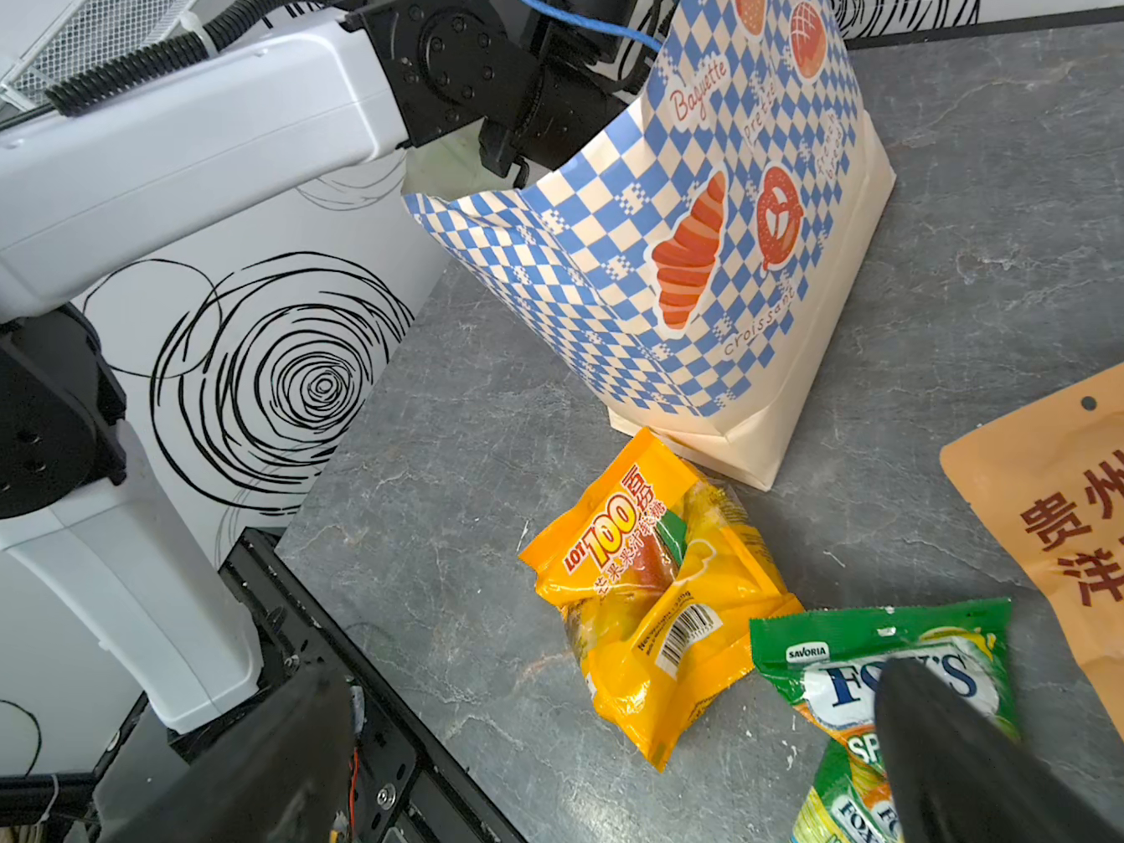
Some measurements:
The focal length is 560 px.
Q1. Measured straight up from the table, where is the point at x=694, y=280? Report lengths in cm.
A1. about 18.6 cm

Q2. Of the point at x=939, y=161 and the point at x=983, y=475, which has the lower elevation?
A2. the point at x=939, y=161

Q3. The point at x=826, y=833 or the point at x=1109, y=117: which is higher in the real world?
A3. the point at x=826, y=833

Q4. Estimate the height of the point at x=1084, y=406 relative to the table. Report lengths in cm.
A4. about 3.1 cm

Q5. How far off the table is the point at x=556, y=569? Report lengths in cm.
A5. about 6.4 cm

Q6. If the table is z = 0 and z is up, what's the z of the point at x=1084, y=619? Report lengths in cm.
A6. about 1.6 cm

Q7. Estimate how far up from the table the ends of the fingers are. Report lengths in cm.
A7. about 30.5 cm

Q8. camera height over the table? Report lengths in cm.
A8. about 39.9 cm

